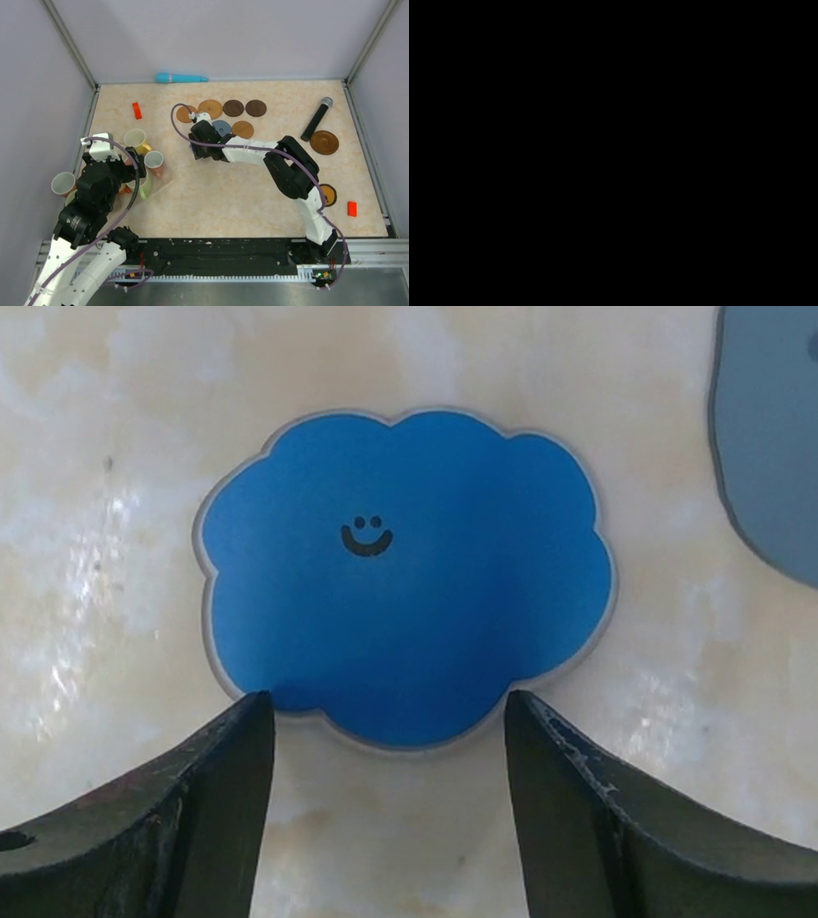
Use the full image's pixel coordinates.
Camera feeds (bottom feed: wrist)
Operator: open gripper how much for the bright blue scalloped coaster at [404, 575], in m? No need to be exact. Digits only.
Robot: 0.09
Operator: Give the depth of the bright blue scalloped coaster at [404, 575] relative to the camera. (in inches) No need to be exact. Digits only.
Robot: 6
